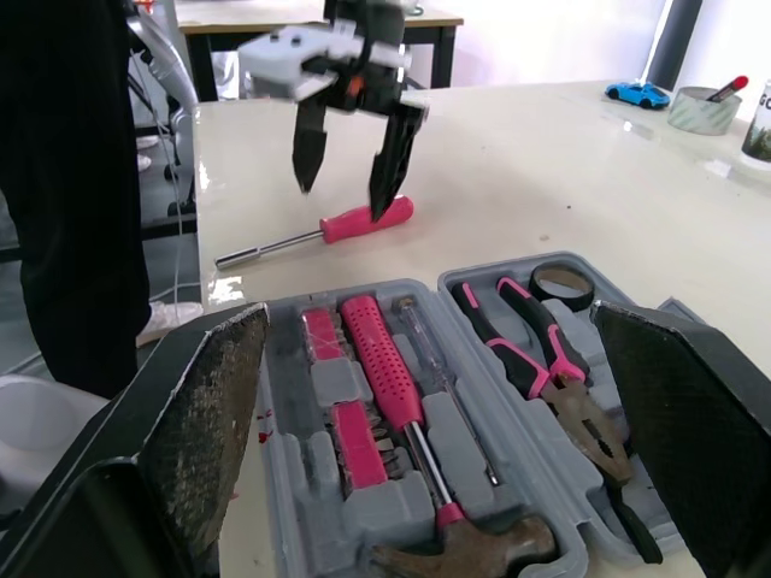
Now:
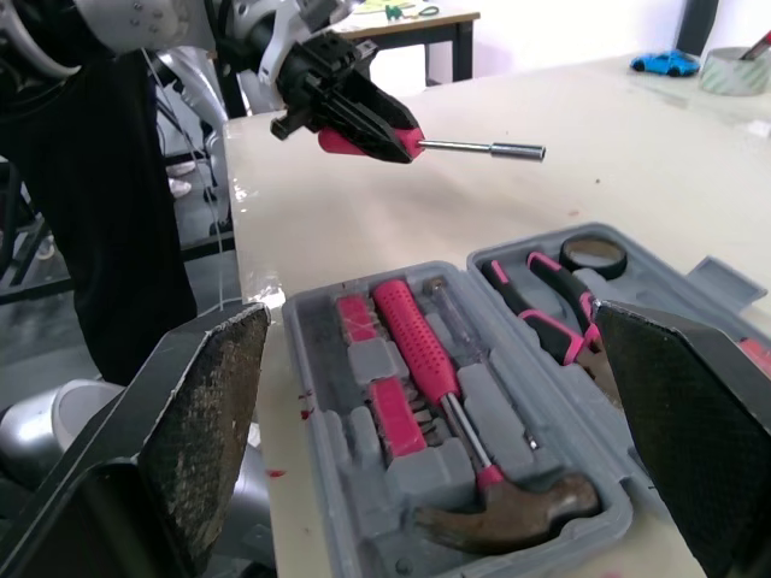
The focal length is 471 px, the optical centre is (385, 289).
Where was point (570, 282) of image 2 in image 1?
[538, 311]
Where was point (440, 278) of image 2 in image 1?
[410, 297]
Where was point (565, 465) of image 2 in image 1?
[524, 504]
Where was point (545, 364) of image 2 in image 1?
[509, 397]
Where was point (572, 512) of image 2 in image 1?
[530, 556]
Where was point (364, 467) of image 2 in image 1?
[321, 497]
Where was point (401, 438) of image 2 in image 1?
[362, 469]
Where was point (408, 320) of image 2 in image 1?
[376, 340]
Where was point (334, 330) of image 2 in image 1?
[297, 344]
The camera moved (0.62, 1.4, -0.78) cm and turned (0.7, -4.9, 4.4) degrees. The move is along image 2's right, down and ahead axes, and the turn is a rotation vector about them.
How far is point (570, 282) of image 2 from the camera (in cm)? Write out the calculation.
In image 1: (538, 311)
Lens distortion: small
Corrected for the turn = (538, 311) rotated by (-0.7, 4.9, -4.4) degrees = (585, 304)
Parallax in y = 304 - 282 = 22 px
Pixels from centre = 304 - 289 = 15 px
Depth = (focal length × move down - pixels from centre × move ahead) / parallax = (471 × 1.4 - 15 × (-0.78)) / 22 = (659.4 - (-11.7)) / 22 = 671.1 / 22 = 30.5 cm
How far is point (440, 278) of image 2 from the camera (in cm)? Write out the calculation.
In image 1: (410, 297)
Lens distortion: small
Corrected for the turn = (410, 297) rotated by (-0.7, 4.9, -4.4) degrees = (451, 299)
Parallax in y = 299 - 278 = 21 px
Pixels from centre = 299 - 289 = 10 px
Depth = (focal length × move down - pixels from centre × move ahead) / parallax = (471 × 1.4 - 10 × (-0.78)) / 21 = (659.4 - (-7.8)) / 21 = 667.2 / 21 = 31.8 cm
